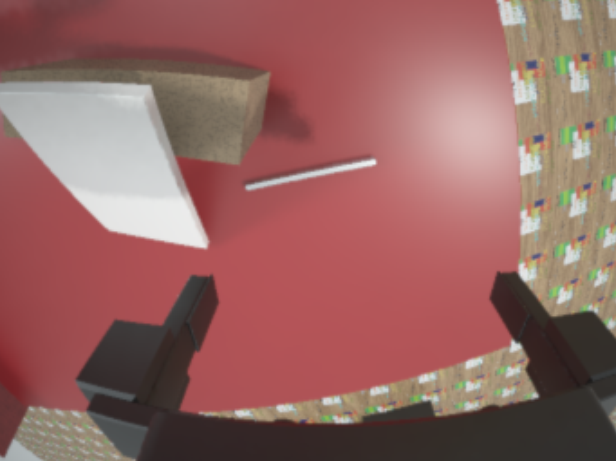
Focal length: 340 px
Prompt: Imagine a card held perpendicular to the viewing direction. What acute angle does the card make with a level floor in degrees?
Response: About 30 degrees

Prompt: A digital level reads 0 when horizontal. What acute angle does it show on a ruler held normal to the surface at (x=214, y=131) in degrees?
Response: About 90 degrees

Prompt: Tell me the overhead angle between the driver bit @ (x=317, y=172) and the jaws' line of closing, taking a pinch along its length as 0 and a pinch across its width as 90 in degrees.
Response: About 11 degrees

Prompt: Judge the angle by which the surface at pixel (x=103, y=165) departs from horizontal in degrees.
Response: About 39 degrees

